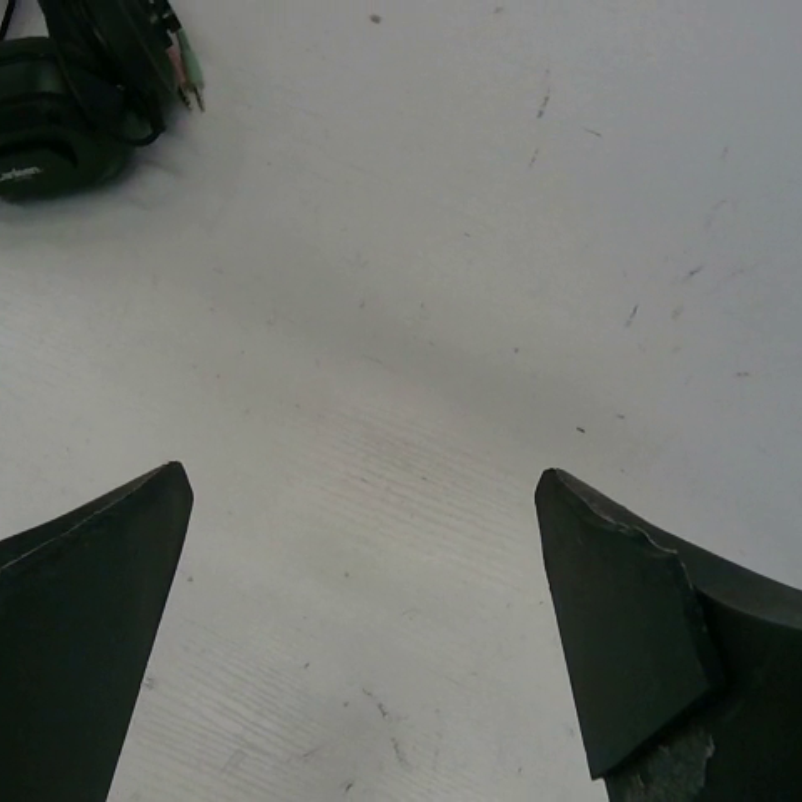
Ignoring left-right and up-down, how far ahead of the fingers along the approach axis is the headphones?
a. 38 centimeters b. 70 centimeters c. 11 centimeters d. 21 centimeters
d
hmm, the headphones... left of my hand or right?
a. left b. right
a
